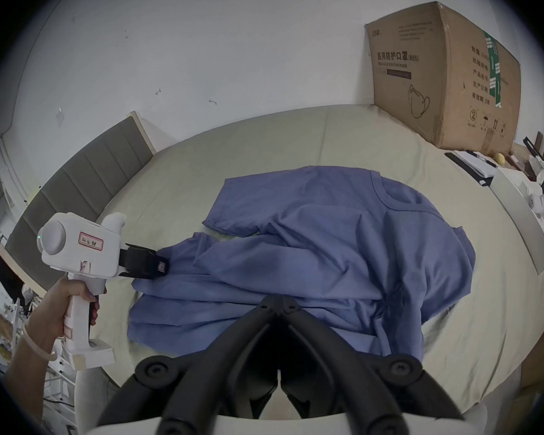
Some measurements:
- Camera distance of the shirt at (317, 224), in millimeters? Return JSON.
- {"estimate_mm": 233}
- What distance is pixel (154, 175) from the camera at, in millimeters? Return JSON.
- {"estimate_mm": 671}
